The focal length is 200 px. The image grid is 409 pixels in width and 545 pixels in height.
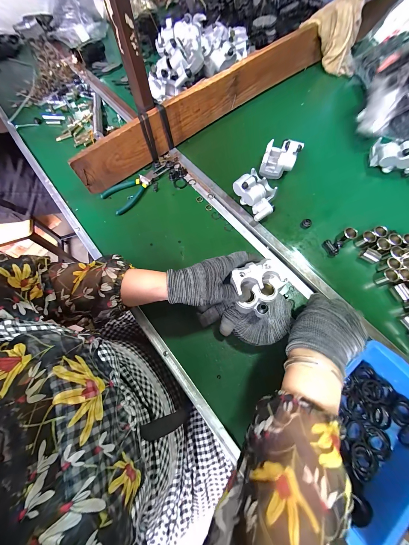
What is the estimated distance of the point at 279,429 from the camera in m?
0.20

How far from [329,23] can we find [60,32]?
2.866ft

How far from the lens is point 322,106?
0.57m

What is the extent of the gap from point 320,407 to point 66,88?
0.97 meters

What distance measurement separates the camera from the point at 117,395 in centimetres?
21.8

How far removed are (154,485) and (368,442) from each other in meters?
0.31

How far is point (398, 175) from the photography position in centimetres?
45.9

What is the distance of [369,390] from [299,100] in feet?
2.32

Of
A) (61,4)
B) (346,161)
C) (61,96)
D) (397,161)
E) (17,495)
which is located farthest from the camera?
(61,4)

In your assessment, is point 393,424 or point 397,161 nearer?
point 393,424

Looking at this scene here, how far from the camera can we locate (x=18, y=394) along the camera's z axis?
6.58 inches

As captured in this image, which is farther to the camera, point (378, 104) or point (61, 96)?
point (61, 96)

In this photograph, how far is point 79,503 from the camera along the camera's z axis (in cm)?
13.4

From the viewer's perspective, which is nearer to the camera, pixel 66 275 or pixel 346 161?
pixel 66 275

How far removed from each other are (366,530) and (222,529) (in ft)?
0.63

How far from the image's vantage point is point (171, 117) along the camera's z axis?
449 mm

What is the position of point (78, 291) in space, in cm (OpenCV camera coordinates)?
(-17.3, 2.6, 27.8)

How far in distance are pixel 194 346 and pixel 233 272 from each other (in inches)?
6.02

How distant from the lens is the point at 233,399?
1.040 feet

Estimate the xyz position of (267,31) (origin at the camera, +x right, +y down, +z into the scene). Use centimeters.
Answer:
(20.1, -77.4, 65.1)

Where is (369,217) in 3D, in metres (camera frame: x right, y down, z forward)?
(0.353, -0.117, 0.434)

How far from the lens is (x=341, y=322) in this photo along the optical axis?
0.26 meters

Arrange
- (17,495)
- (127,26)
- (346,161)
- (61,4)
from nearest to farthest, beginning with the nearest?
(17,495) → (127,26) → (346,161) → (61,4)
